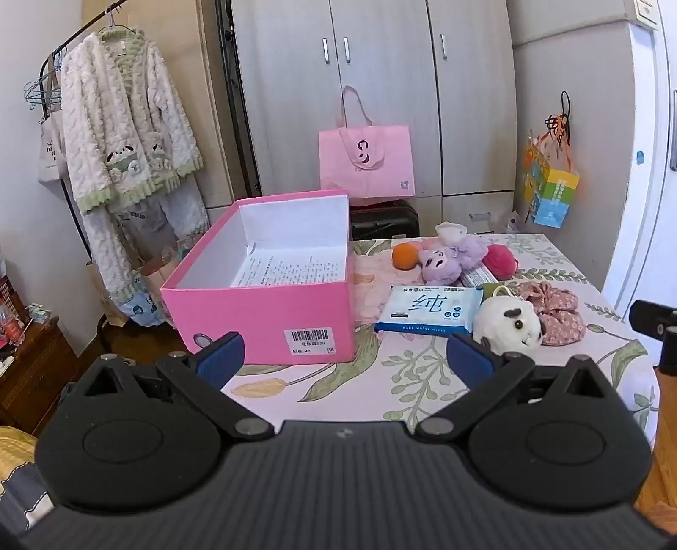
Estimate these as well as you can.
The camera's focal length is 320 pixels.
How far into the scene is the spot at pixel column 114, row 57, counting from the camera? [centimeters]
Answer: 68.2 centimeters
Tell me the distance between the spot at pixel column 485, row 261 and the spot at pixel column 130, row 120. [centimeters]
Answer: 108.9 centimeters
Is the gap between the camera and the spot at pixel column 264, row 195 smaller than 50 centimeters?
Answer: no
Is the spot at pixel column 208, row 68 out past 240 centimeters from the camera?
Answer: no
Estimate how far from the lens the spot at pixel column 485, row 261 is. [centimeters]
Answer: 44.5 centimeters
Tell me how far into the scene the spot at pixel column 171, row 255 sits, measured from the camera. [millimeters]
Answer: 1155 millimeters
